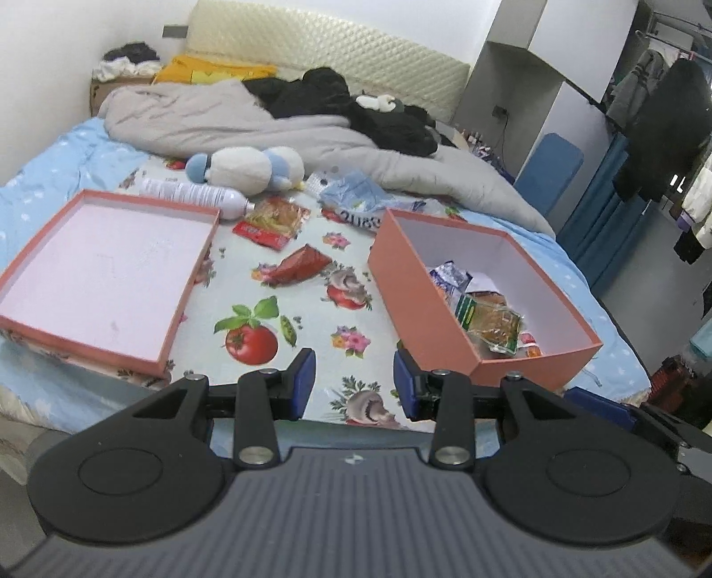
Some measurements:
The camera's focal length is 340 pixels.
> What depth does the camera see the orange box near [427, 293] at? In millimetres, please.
roughly 439 mm
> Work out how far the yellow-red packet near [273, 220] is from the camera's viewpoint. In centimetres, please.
roughly 64.8 cm
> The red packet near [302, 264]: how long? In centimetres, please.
roughly 10.2 cm
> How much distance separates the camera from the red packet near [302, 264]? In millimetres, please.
roughly 530 mm
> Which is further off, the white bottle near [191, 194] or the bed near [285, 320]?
the white bottle
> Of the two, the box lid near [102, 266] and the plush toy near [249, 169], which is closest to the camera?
the box lid
